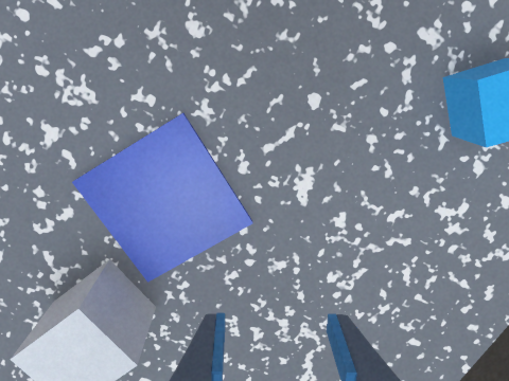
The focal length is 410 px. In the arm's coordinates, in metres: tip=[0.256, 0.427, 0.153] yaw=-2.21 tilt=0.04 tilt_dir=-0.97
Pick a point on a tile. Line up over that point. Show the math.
Tile: at (163, 198)
Going straight down, the gripper lands at: (252, 177)
Offset right in the picture ≈ -0.053 m
Offset up in the picture ≈ -0.012 m
Picture right, in the arm's axes = (cos(yaw), sin(yaw)) = (cos(-2.21), sin(-2.21)) = (-0.597, -0.803)
Picture up, in the arm's axes = (-sin(yaw), cos(yaw)) = (0.803, -0.597)
Move = offset right * picture right + offset up * picture up = -0.053 * (-0.597, -0.803) + (-0.012) * (0.803, -0.597) = (0.022, 0.050) m
Target = tip + move = (0.256, 0.427) + (0.022, 0.050) = (0.278, 0.477) m
Distance to move = sqrt(0.022^2 + 0.050^2) = 0.055 m
Already lined up (within 0.02 m)? 0.055 >= 0.02, so no
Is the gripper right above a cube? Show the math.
Cube: at (501, 101)
Going straight down, the gripper lands at: (252, 177)
Offset right in the picture ≈ 0.118 m
Offset up in the picture ≈ 0.049 m
Picture right, in the arm's axes = (cos(yaw), sin(yaw)) = (cos(-2.21), sin(-2.21)) = (-0.597, -0.803)
Picture up, in the arm's axes = (-sin(yaw), cos(yaw)) = (0.803, -0.597)
Move = offset right * picture right + offset up * picture up = 0.118 * (-0.597, -0.803) + 0.049 * (0.803, -0.597) = (-0.031, -0.124) m
Target = tip + move = (0.256, 0.427) + (-0.031, -0.124) = (0.225, 0.303) m
Distance to move = sqrt((-0.031)^2 + (-0.124)^2) = 0.128 m
Lined up (within 0.02 m)? 0.128 >= 0.02, so no
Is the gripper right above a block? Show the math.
Block: at (89, 331)
Going straight down, the gripper lands at: (252, 177)
Offset right in the picture ≈ -0.086 m
Offset up in the picture ≈ -0.067 m
Picture right, in the arm's axes = (cos(yaw), sin(yaw)) = (cos(-2.21), sin(-2.21)) = (-0.597, -0.803)
Picture up, in the arm's axes = (-sin(yaw), cos(yaw)) = (0.803, -0.597)
Move = offset right * picture right + offset up * picture up = -0.086 * (-0.597, -0.803) + (-0.067) * (0.803, -0.597) = (-0.002, 0.109) m
Target = tip + move = (0.256, 0.427) + (-0.002, 0.109) = (0.254, 0.536) m
Distance to move = sqrt((-0.002)^2 + 0.109^2) = 0.109 m
Lined up (within 0.02 m)? 0.109 >= 0.02, so no
